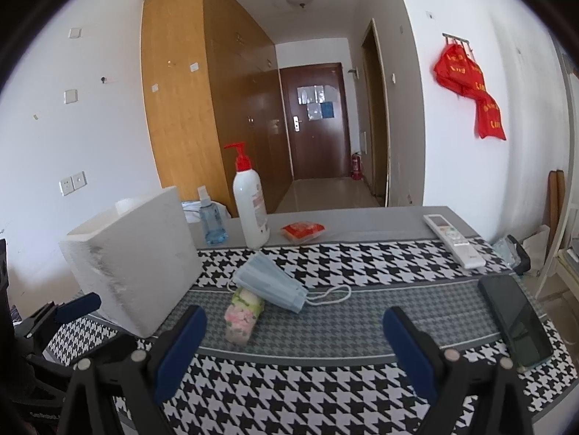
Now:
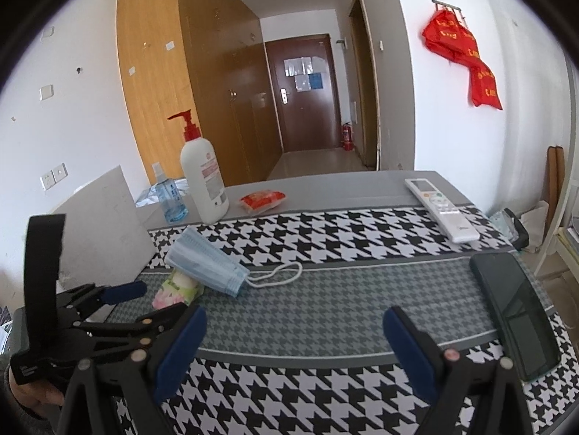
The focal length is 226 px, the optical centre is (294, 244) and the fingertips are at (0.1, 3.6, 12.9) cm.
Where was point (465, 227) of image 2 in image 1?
[474, 256]
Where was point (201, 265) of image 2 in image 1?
[272, 285]
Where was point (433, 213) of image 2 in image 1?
[448, 245]
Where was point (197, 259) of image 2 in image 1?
[268, 281]
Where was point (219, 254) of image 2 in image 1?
[285, 277]
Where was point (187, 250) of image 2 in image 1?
[259, 273]
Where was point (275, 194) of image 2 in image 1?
[316, 226]
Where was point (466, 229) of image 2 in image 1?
[475, 257]
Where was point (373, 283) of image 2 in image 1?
[406, 300]
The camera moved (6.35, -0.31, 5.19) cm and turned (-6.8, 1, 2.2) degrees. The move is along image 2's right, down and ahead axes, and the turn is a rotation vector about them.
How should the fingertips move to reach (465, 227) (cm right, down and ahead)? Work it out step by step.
In image 1: (474, 256)
Lens distortion: too large to triangulate
Depth ≈ 23.4 cm
Right of the camera ≈ 22.6 cm
Down from the camera ≈ -2.2 cm
Offset = (right, down, depth) − fingertips = (22.6, -2.2, 23.4) − (0.1, 3.6, 12.9) = (22.5, -5.8, 10.5) cm
Between the fingers? no
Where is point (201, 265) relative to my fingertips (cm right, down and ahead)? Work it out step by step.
In image 1: (272, 285)
Lens distortion: too large to triangulate
Depth ≈ 21.4 cm
Right of the camera ≈ -9.4 cm
Down from the camera ≈ 2.1 cm
Offset = (right, down, depth) − fingertips = (-9.4, 2.1, 21.4) − (0.1, 3.6, 12.9) = (-9.5, -1.5, 8.5) cm
Between the fingers? no
